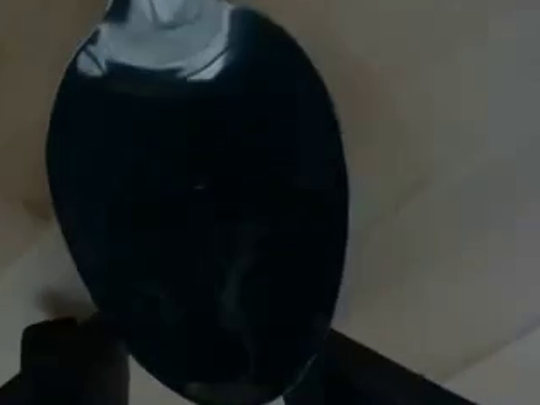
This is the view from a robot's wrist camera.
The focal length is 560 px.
Euclidean the spoon at (196, 222)–the spot at (232, 333):
0.018 metres
depth to the spoon at (196, 222):
0.073 metres
camera depth of the spot at (264, 64):
0.068 metres
depth of the spot at (50, 93):
0.075 metres
